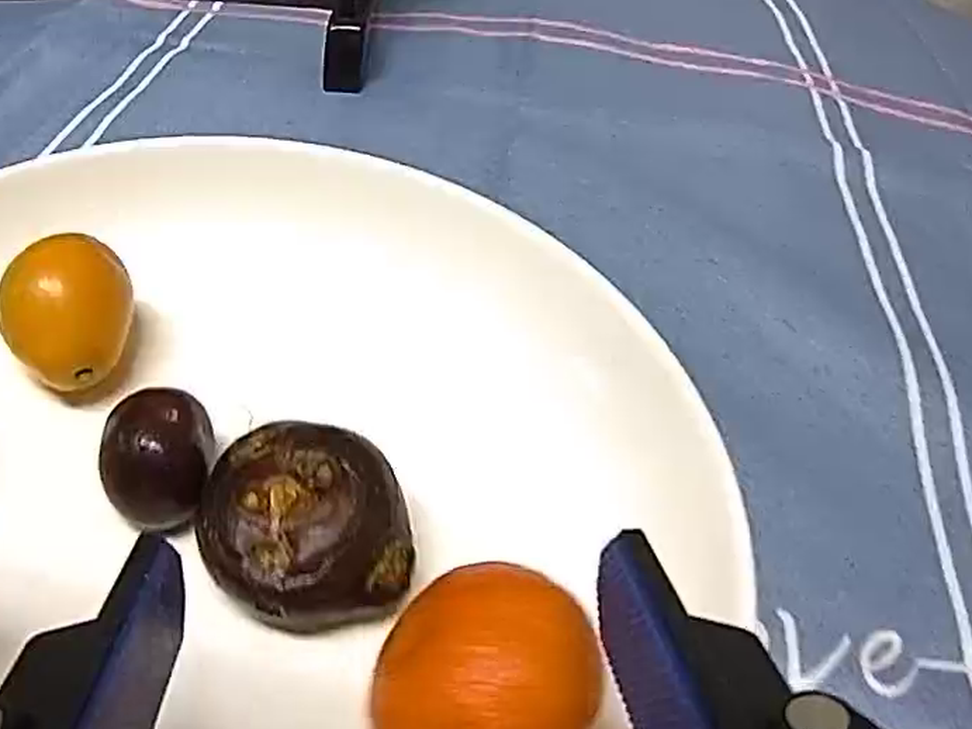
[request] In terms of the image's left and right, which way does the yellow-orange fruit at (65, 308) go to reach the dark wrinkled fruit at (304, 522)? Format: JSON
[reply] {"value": "right"}
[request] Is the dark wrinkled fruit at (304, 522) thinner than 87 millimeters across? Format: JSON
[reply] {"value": true}
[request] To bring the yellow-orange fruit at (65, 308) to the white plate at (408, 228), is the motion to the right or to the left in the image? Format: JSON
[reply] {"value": "right"}
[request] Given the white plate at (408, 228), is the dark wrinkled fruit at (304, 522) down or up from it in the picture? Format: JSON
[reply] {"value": "down"}
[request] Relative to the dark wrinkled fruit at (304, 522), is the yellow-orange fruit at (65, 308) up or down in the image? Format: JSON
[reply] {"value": "up"}
